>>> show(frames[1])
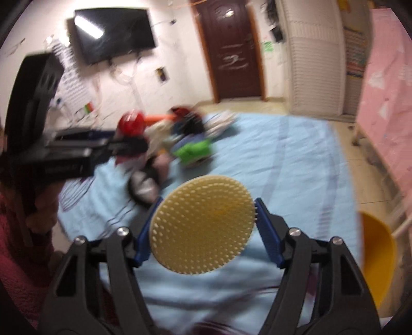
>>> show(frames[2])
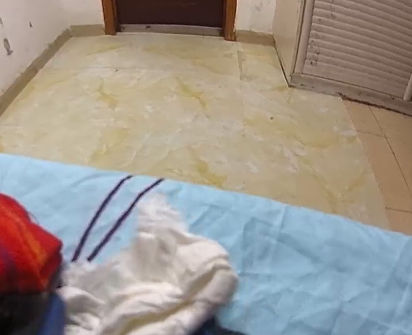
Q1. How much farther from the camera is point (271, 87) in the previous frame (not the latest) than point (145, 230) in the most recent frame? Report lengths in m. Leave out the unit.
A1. 2.049

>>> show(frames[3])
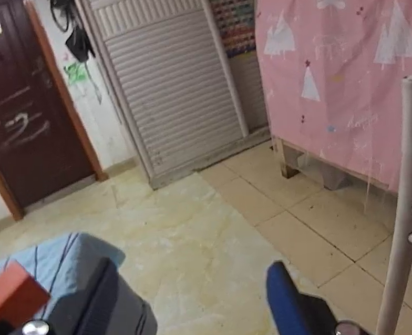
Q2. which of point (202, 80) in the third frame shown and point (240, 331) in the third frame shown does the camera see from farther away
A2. point (202, 80) in the third frame shown

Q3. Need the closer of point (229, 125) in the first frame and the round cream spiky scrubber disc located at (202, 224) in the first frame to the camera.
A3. round cream spiky scrubber disc located at (202, 224) in the first frame

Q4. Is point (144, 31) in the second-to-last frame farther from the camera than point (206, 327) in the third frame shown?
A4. yep

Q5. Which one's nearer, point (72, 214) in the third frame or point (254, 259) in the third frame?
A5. point (254, 259) in the third frame

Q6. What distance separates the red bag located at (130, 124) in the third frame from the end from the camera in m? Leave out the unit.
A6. 0.141

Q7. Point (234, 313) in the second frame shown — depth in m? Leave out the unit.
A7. 0.123

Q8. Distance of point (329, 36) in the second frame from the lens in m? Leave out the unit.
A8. 1.628

